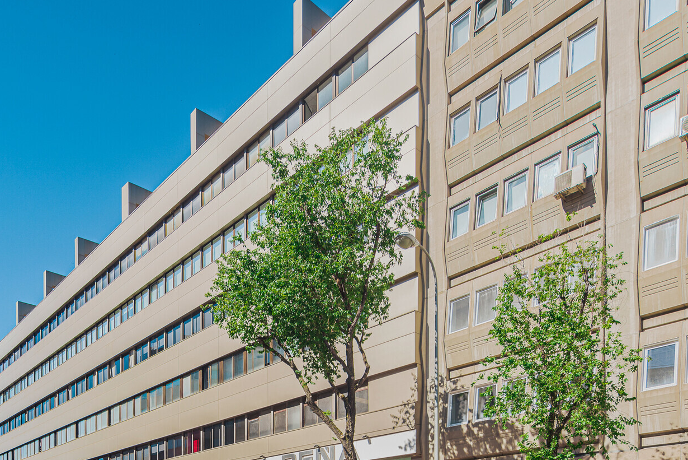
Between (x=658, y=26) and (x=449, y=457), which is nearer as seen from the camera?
(x=658, y=26)

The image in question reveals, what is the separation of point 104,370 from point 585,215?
4432 centimetres

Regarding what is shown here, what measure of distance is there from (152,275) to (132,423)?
9.36 meters

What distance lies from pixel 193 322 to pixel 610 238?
92.0 feet

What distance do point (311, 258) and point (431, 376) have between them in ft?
20.8

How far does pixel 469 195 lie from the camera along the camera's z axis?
2852cm

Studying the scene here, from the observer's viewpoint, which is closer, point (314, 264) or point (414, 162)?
point (314, 264)

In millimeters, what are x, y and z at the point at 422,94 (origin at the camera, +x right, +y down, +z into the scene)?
(2778, -4827, 31297)

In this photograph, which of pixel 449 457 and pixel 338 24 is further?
pixel 338 24

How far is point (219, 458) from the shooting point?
4226cm

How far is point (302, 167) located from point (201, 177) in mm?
21515

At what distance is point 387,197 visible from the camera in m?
28.5

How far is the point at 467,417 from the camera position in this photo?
2721 centimetres

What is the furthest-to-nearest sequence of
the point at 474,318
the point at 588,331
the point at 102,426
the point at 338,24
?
the point at 102,426
the point at 338,24
the point at 474,318
the point at 588,331

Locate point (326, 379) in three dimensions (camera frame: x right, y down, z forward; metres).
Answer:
(-0.58, 4.96, 29.16)

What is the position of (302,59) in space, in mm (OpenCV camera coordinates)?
(-1847, -7629, 38790)

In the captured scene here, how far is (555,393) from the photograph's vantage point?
19153 millimetres

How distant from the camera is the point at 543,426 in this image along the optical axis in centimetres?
1952

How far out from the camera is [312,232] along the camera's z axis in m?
26.5

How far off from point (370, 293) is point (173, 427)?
24.7 metres

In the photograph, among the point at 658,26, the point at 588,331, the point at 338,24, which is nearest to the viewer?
the point at 588,331

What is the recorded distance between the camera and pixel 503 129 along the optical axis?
2750 centimetres

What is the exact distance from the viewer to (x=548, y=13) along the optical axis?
26.4 metres
